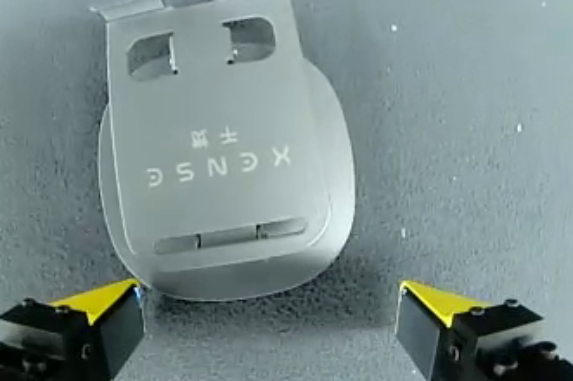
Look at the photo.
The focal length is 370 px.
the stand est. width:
82 mm.
